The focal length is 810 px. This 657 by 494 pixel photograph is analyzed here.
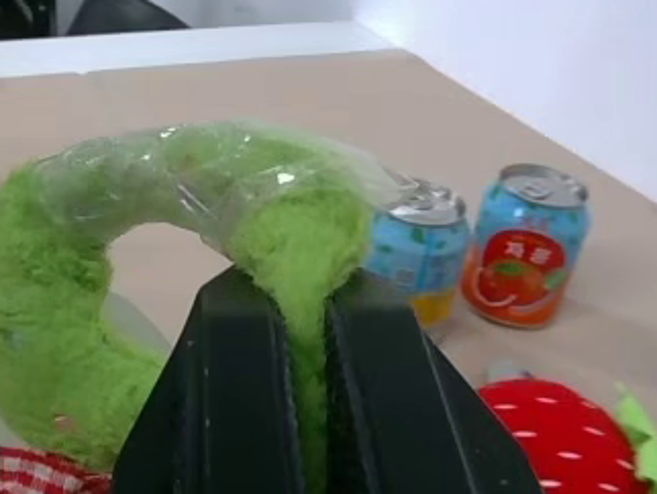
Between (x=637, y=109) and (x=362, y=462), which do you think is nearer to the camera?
(x=362, y=462)

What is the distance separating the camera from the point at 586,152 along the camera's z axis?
76.4cm

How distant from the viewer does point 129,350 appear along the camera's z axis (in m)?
0.116

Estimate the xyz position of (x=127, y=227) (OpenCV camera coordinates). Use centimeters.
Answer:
(-2.8, -0.3, 10.9)

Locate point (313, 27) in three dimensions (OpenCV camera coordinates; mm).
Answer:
(-19, -268, 982)

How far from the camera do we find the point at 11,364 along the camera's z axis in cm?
11.2

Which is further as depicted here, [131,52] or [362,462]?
[131,52]

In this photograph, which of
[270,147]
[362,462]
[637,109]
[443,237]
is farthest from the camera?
[637,109]

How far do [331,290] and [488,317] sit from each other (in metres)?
0.451

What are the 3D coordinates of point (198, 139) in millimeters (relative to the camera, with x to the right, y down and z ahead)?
(-16, -13, 96)

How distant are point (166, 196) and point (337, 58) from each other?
2.714ft

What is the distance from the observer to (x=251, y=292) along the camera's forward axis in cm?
8.1

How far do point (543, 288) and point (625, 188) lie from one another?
0.834 feet

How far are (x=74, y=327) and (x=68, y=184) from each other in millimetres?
21

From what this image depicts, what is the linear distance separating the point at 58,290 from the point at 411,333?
0.057 metres

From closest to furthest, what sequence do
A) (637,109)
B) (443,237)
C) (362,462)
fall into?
(362,462)
(443,237)
(637,109)

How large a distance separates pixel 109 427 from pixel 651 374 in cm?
45.6

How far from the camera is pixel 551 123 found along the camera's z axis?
0.794m

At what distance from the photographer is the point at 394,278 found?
1.484 ft

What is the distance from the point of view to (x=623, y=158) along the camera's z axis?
73.5cm

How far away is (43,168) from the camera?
4.33 inches

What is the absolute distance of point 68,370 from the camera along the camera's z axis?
0.111 m

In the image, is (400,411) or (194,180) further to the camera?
(194,180)
